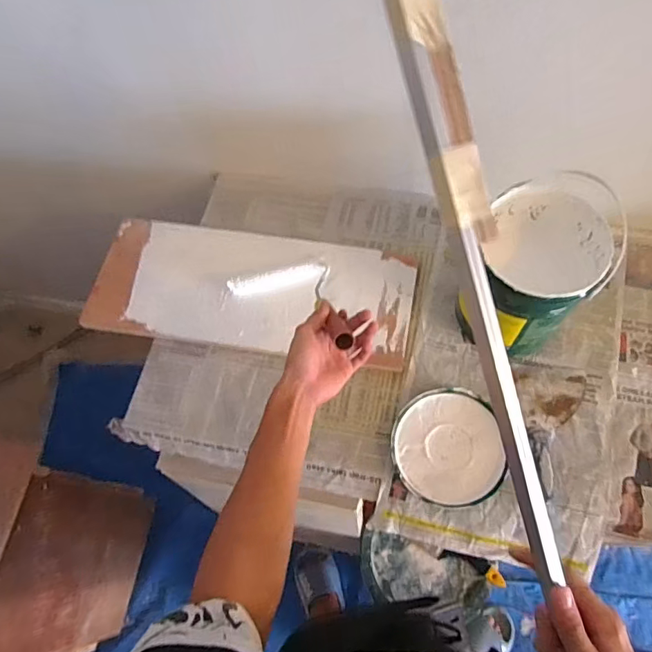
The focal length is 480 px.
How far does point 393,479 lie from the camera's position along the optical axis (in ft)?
2.279

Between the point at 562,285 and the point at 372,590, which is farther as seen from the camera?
the point at 372,590

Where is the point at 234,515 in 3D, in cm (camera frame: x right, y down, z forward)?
(-8.5, 18.2, 46.2)

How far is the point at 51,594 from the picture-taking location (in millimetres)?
1113

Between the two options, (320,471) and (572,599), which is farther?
(320,471)

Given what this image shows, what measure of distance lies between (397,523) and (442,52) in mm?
601

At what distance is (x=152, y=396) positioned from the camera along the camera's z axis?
785mm

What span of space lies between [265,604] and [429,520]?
0.331 m

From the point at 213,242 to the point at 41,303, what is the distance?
4.319ft

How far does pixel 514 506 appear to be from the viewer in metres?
0.653

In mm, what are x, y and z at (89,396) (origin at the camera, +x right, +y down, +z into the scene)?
(-768, 236, 1641)

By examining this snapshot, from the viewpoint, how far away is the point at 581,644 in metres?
0.326

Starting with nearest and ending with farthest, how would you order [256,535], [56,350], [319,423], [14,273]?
[256,535], [319,423], [56,350], [14,273]

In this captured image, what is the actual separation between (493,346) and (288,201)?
2.237 ft

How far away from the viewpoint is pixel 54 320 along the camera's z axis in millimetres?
1927

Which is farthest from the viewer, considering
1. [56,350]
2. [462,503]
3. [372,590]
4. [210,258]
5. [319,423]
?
[56,350]

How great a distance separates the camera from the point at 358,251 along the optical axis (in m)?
0.849

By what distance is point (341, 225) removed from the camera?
2.953 ft

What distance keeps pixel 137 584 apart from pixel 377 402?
119.2 centimetres

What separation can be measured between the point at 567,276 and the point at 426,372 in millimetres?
256

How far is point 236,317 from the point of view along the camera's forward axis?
821mm

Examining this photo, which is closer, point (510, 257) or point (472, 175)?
point (472, 175)

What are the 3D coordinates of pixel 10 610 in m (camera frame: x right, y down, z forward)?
(-0.623, 0.569, 0.988)
